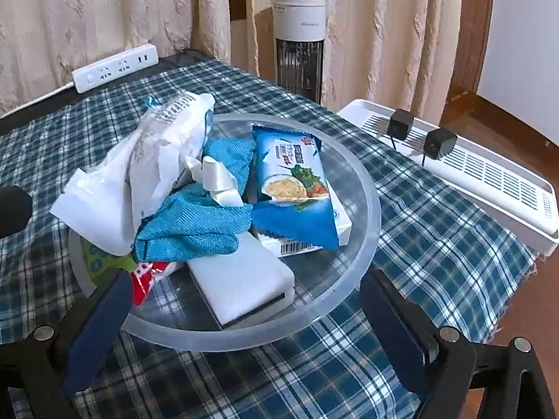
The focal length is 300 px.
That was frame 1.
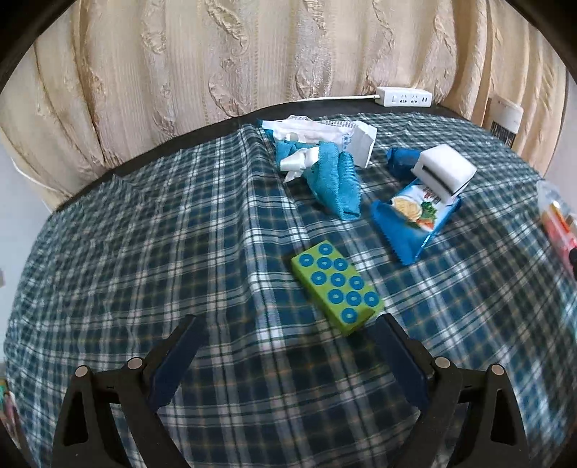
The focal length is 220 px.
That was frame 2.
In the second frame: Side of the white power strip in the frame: right.
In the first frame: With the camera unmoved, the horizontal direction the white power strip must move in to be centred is right.
